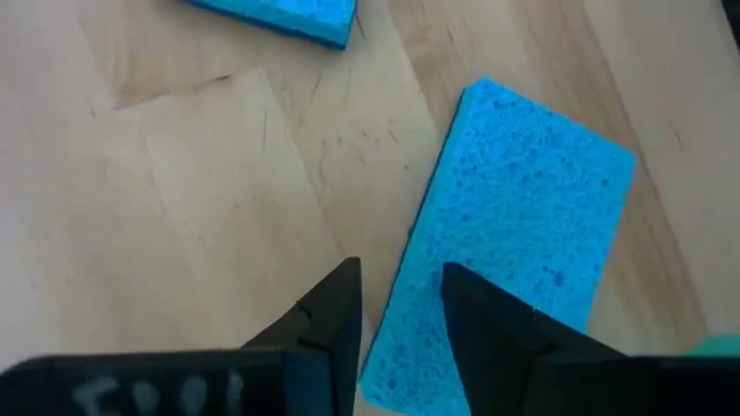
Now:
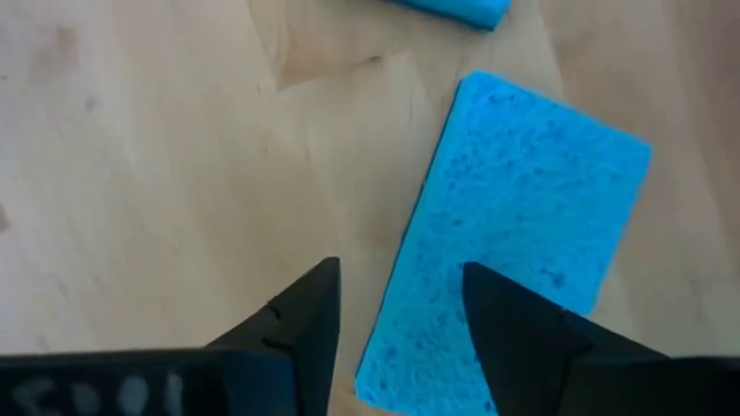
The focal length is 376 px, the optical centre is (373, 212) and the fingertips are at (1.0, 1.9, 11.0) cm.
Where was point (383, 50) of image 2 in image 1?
[232, 70]
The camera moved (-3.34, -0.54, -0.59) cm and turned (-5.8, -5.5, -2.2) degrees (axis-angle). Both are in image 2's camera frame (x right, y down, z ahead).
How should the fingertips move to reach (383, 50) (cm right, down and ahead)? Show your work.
In image 1: (232, 70)
Lens distortion: small
With the camera's turn undone = (232, 70) rotated by (5.8, 5.5, 2.2) degrees = (273, 25)
Disparity in x = 273 - 383 = -110 px
Pixels from centre = 273 - 373 = -100 px
Depth = (focal length × move right - pixels from centre × move ahead) / disparity = (376 × (-3.34) - (-100) × (-0.59)) / (-110) = (-1255.84 - 59) / (-110) = -1314.84 / (-110) = 12.0 cm
Right of the camera = (x - centre x) × depth / focal length = (383 - 373) × 12.0 / 376 = 0.3 cm
Down from the camera = (y - centre y) × depth / focal length = (50 - 212) × 12.0 / 376 = -5.2 cm
From the fingertips = (right, down, depth) - fingertips = (0.3, -5.2, 12.0) - (1.0, 1.9, 11.0) = (-0.7, -7.1, 1.0) cm
Is that point where the fingertips would close? no
